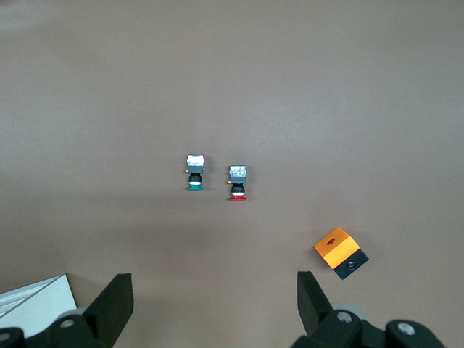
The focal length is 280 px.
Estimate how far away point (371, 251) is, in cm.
64.7
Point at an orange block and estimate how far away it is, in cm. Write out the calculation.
Location: (337, 246)
Edge pixels: (323, 257), (350, 235)
Span in the image = √((350 − 323)² + (257 − 235)²) = 35 px
True span ≈ 7.1 cm
Depth = focal length × true span ÷ span in the image = 280 × 7.1 ÷ 35 = 56.8 cm
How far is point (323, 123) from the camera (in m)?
0.62
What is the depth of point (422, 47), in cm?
60.1
